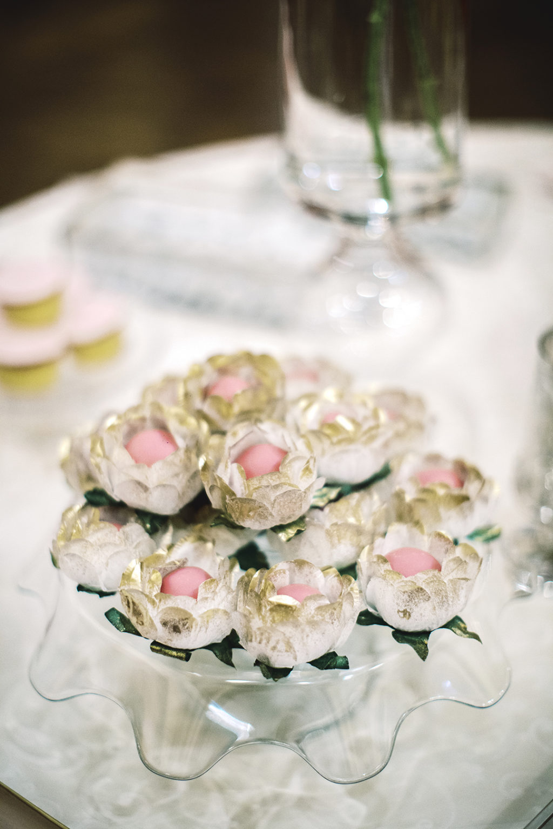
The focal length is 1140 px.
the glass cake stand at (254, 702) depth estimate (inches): 21
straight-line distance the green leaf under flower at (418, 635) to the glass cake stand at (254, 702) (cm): 9
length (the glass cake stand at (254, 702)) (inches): 9
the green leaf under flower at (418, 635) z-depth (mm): 505
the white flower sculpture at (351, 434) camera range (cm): 54
